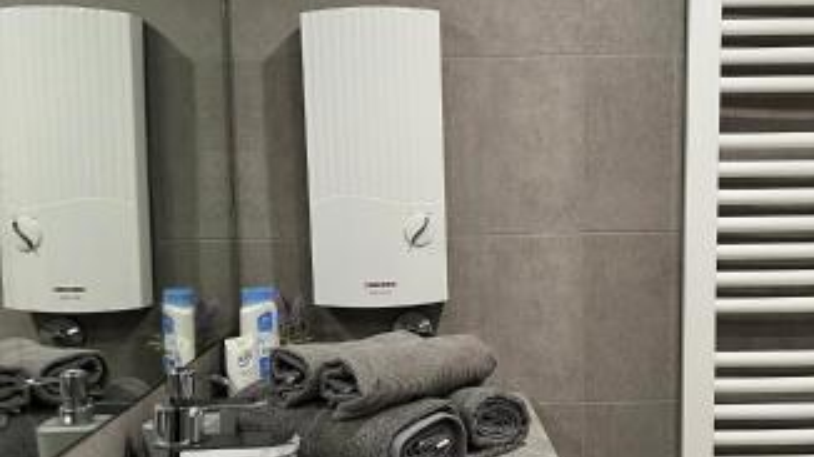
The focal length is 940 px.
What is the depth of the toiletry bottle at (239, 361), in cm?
164.3
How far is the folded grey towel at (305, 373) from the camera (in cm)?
144.4
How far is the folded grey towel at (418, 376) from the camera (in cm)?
142.8
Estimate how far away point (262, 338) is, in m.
1.693
